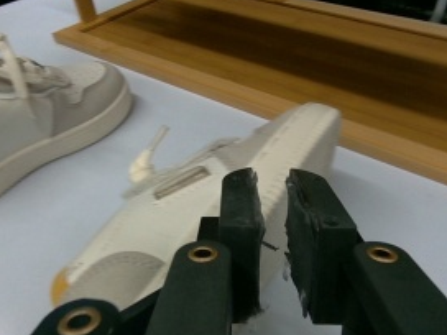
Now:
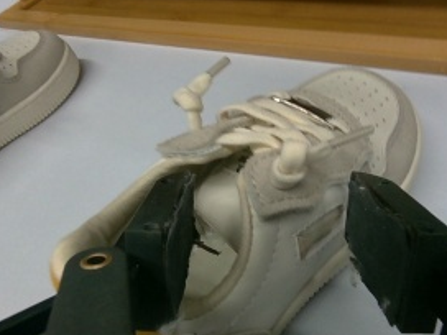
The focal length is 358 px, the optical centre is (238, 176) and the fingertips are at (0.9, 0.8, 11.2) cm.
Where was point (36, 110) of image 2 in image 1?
[86, 136]
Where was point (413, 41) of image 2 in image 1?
[442, 155]
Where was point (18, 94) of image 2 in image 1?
[76, 119]
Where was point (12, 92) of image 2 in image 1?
[70, 117]
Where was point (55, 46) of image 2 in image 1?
[116, 81]
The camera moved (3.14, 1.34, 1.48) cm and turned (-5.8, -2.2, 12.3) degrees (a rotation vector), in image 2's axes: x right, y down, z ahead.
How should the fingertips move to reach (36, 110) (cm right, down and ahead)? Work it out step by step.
Same point in image 1: (86, 136)
Lens distortion: small
With the camera's turn undone = (86, 136) rotated by (5.8, 2.2, -12.3) degrees = (91, 132)
Disparity in x = 91 - 36 = 55 px
Pixels from centre = 91 - 238 = -147 px
Depth = (focal length · move right - pixels from centre · move ahead) / disparity = (358 · 3.14 - (-147) · 1.48) / 55 = (1124.12 - (-217.56)) / 55 = 1341.68 / 55 = 24.4 cm
Right of the camera = (x - centre x) · depth / focal length = (36 - 238) · 24.4 / 358 = -13.8 cm
Down from the camera = (y - centre y) · depth / focal length = (110 - 176) · 24.4 / 358 = -4.5 cm
From the fingertips = (right, down, depth) - fingertips = (-13.8, -4.5, 24.4) - (0.9, 0.8, 11.2) = (-14.7, -5.3, 13.2) cm
Between the fingers? no
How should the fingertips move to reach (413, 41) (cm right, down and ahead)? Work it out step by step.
Same point in image 1: (442, 155)
Lens distortion: small
With the camera's turn undone = (442, 155) rotated by (5.8, 2.2, -12.3) degrees = (451, 71)
Disparity in x = 451 - 413 = 38 px
Pixels from centre = 451 - 238 = 213 px
Depth = (focal length · move right - pixels from centre · move ahead) / disparity = (358 · 3.14 - 213 · 1.48) / 38 = (1124.12 - 315.24) / 38 = 808.88 / 38 = 21.3 cm
Right of the camera ≈ 10.5 cm
Down from the camera ≈ -8.1 cm
From the fingertips = (right, down, depth) - fingertips = (10.5, -8.1, 21.3) - (0.9, 0.8, 11.2) = (9.6, -8.9, 10.1) cm
Between the fingers? no
